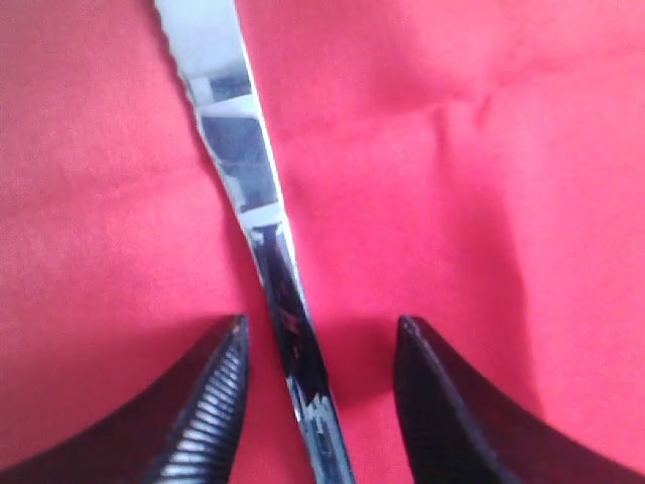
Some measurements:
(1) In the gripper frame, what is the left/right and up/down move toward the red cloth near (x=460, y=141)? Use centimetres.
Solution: right: 3.2 cm, up: 4.7 cm
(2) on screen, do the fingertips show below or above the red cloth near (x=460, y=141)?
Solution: below
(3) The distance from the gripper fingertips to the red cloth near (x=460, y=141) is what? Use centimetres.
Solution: approximately 6.0 cm
